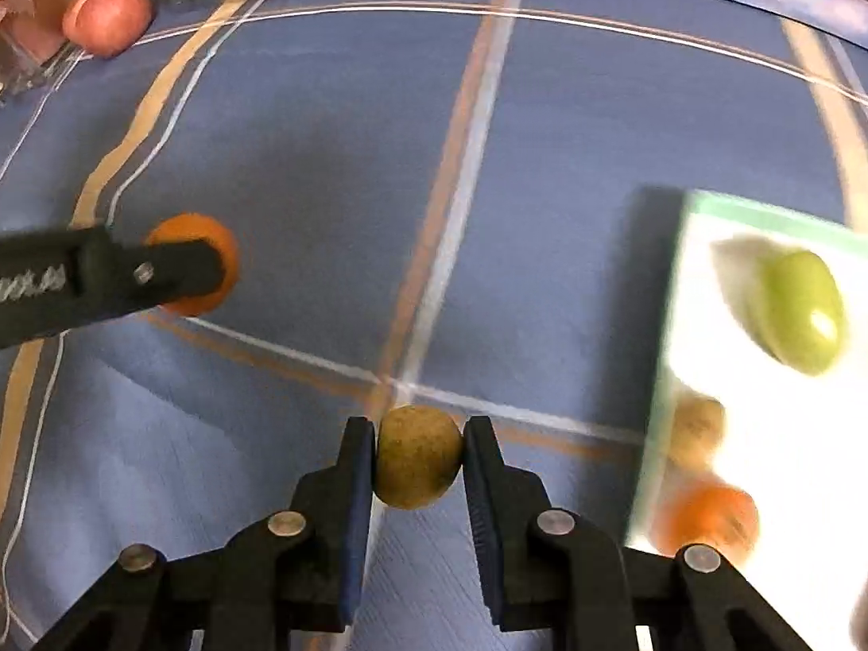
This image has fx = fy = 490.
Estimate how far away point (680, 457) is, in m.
0.14
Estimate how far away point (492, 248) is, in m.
0.20
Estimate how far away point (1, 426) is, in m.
0.22
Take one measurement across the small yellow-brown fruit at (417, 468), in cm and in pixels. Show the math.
True span ≈ 2.6 cm
Edge pixels: (414, 509), (424, 405)
Apparent span = sqrt((424 - 414)^2 + (509 - 405)^2) = 104 px
